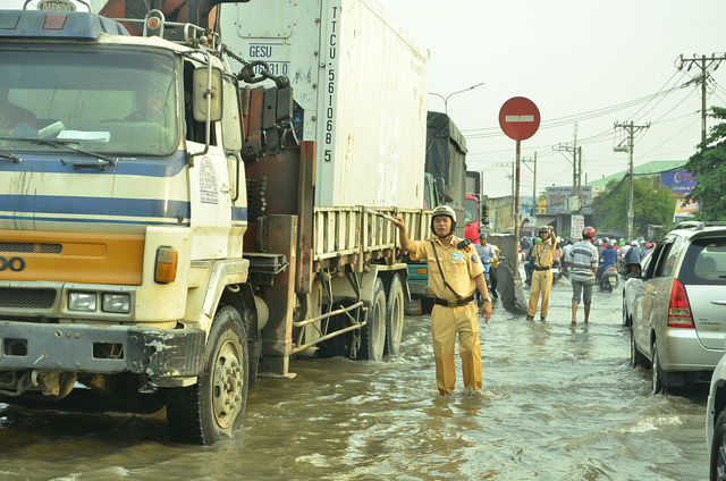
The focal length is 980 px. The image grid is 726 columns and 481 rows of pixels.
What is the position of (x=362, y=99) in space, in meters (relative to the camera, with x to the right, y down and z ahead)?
(-0.01, -1.53, 10.57)

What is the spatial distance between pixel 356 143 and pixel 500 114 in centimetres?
799

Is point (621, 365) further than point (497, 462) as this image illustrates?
Yes

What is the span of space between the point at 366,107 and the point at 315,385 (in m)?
3.13

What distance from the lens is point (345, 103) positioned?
32.4 feet

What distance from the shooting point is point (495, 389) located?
9820 mm

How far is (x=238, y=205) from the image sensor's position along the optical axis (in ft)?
23.1

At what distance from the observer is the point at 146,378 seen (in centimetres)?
604

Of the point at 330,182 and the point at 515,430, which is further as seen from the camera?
the point at 330,182

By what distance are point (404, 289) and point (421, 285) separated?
2506mm

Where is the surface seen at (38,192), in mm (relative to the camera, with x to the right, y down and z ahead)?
(-1893, -281, 5684)

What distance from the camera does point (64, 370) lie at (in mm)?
5555

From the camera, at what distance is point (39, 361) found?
5.54 m

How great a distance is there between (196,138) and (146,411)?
190 cm

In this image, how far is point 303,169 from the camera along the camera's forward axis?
785 centimetres

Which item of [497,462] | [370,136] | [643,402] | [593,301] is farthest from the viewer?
[593,301]

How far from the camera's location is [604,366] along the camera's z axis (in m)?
12.2

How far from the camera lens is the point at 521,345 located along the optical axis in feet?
47.1

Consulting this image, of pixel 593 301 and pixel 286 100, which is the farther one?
pixel 593 301

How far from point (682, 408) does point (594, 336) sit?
743 centimetres

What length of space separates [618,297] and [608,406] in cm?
1903

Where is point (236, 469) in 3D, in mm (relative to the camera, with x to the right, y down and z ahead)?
(-790, 1428, 6098)

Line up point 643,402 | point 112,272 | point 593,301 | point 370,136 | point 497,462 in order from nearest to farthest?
1. point 112,272
2. point 497,462
3. point 643,402
4. point 370,136
5. point 593,301
